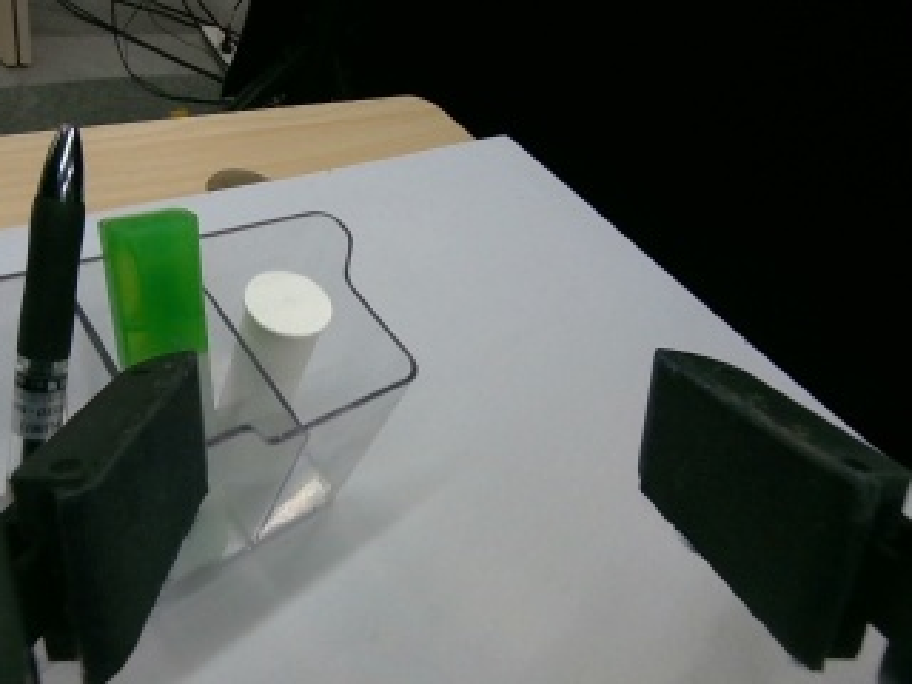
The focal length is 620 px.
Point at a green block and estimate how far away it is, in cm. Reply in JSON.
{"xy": [152, 283], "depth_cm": 15.4}
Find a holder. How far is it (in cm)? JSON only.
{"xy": [343, 386], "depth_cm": 21.0}
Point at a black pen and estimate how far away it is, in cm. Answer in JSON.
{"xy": [47, 306], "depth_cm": 14.3}
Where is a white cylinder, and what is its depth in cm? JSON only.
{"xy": [272, 349], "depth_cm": 18.3}
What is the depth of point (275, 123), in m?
0.460
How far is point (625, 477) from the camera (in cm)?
31.3
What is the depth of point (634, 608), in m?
0.264
